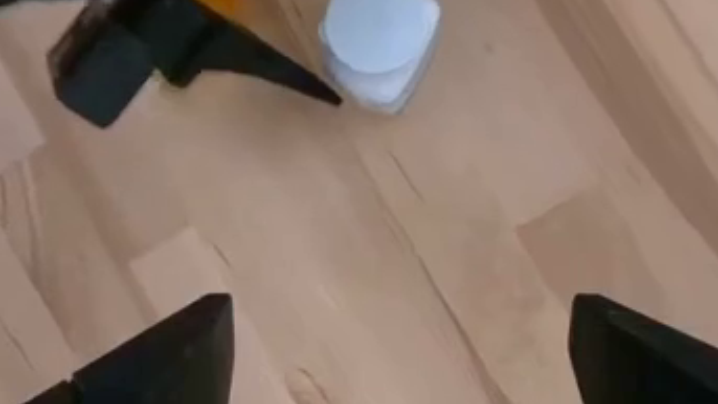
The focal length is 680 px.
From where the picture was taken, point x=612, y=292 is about 32.9 centimeters away.
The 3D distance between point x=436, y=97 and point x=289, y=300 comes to 12.6 centimeters.
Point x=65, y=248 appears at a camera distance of 35.8 centimeters.
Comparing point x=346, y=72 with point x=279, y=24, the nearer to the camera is point x=346, y=72.
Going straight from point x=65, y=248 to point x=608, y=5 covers 30.2 centimeters.
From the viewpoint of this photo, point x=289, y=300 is 34.5 centimeters away.
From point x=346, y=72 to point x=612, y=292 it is 17.0 centimeters.
